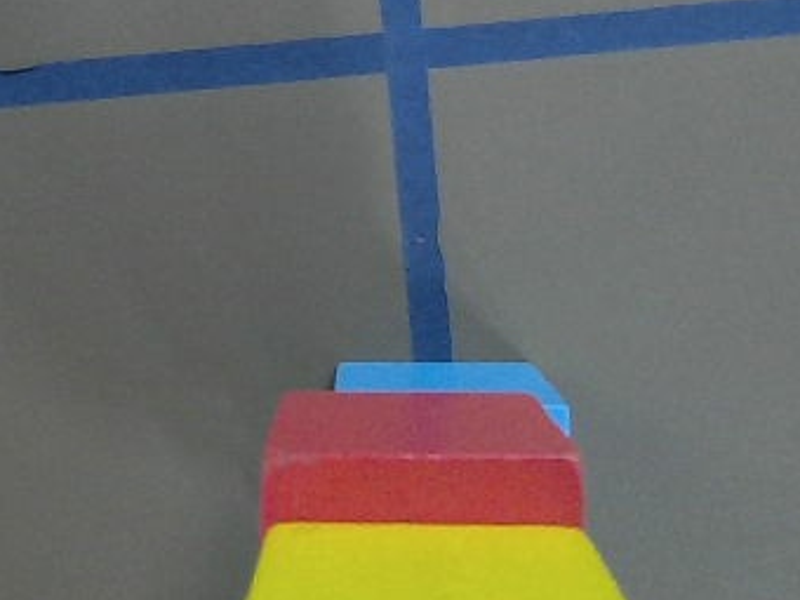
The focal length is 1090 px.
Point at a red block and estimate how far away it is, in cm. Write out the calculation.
Position in the image: (354, 455)
Edge pixels: (263, 461), (576, 456)
Span in the image = sqrt((576 - 263)^2 + (461 - 456)^2) = 313 px
Actual span ≈ 4.9 cm
Distance from the camera = focal length * actual span / span in the image = 1090 * 4.9 / 313 = 17.1 cm
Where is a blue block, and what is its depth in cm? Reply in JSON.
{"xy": [363, 372], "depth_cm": 26.0}
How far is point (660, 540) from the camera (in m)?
0.267
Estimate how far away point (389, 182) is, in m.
0.267
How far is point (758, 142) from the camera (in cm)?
26.9
